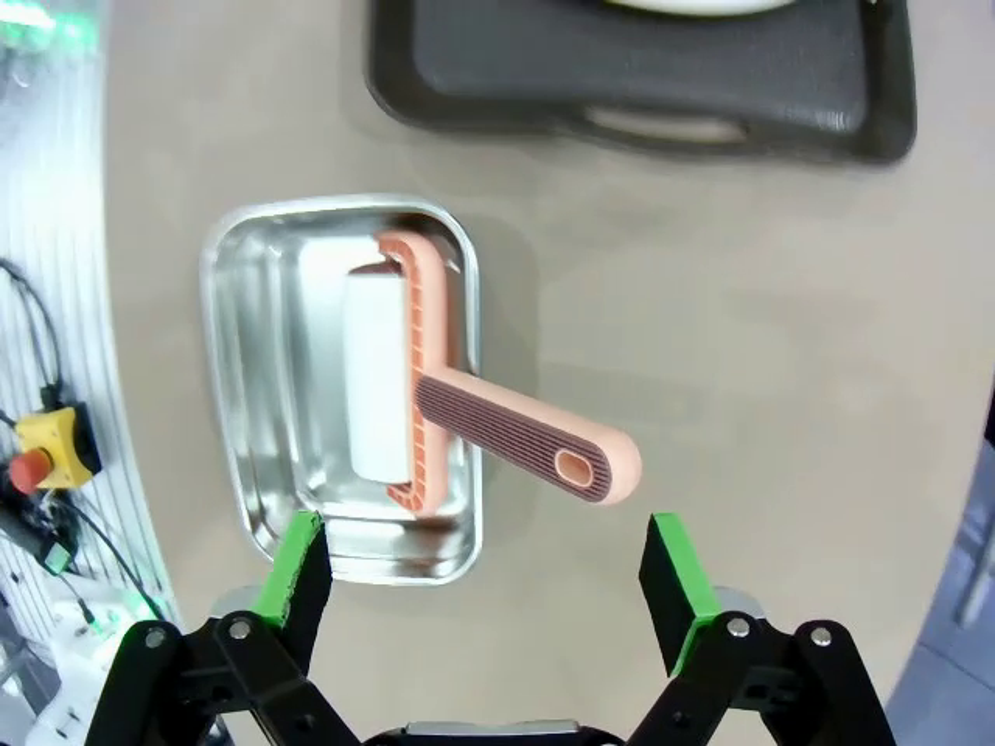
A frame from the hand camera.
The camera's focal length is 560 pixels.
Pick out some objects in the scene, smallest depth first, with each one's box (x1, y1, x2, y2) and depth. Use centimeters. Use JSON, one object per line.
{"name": "black plastic tray", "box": [367, 0, 916, 163], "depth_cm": 24.1}
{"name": "silver metal tray", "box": [201, 194, 482, 584], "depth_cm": 28.7}

